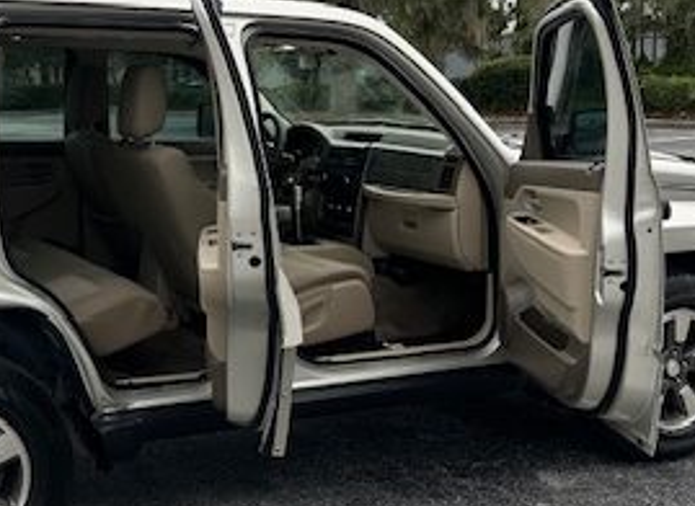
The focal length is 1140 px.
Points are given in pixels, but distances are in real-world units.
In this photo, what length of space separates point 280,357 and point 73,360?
0.60 meters

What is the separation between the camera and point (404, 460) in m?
4.27

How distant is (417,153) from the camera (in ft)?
14.6

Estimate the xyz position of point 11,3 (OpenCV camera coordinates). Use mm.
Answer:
(-959, -716, 3142)

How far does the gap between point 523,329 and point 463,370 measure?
0.80ft

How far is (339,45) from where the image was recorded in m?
3.81

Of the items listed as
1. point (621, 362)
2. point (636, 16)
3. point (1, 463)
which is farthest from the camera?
point (636, 16)

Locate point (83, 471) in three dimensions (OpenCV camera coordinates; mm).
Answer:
(-956, 795, 4068)

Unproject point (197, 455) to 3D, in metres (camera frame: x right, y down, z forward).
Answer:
(-0.56, 0.76, 4.23)

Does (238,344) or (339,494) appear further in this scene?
(339,494)

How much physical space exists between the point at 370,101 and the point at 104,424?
220 cm

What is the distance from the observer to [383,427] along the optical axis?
15.1ft

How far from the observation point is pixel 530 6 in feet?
104

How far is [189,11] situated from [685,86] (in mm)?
22948

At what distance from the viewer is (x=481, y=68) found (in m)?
30.3

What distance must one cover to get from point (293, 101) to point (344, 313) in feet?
5.93

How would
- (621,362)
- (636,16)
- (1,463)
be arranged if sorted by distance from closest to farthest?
(1,463), (621,362), (636,16)

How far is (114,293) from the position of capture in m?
3.72

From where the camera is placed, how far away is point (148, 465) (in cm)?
412

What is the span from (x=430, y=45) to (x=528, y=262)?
25.5 metres

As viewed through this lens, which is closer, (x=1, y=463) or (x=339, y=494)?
(x=1, y=463)

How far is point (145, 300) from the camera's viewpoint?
3.73 metres
